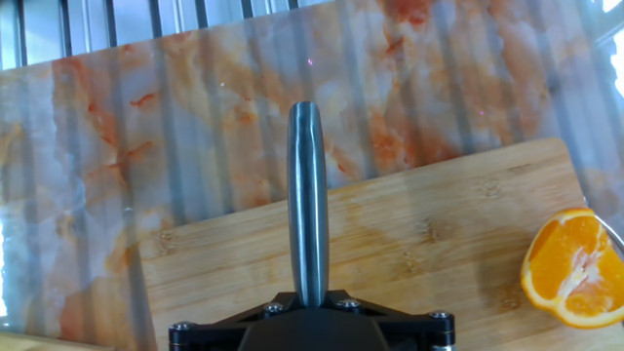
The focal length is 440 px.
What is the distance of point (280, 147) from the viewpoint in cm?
36.4

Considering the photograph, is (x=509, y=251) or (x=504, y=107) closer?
(x=509, y=251)

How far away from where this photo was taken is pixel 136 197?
1.186ft

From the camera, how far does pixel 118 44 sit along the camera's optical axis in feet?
1.262

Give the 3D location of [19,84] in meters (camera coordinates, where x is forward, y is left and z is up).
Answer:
(0.380, 0.255, 0.084)

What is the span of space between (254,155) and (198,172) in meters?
0.048

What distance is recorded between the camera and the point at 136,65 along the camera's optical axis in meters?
0.379

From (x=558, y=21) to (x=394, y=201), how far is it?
0.690ft

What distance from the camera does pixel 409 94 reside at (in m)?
0.367

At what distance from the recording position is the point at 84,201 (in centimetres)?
36.3

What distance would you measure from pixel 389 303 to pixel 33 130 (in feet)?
1.067

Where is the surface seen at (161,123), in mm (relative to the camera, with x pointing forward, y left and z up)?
(370, 130, 49)

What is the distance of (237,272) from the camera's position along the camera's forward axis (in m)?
0.332

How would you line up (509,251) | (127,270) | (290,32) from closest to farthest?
(509,251), (127,270), (290,32)

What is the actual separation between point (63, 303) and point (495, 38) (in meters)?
0.413

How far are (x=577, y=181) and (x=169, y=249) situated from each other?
314 millimetres

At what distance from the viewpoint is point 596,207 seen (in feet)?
1.139

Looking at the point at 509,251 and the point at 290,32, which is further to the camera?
the point at 290,32

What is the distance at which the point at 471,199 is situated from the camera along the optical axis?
1.095ft

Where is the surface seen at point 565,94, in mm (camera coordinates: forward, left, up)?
(362, -204, 72)

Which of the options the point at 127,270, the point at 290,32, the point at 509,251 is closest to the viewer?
the point at 509,251

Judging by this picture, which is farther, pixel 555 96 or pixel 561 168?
pixel 555 96

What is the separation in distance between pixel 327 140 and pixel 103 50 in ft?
0.686
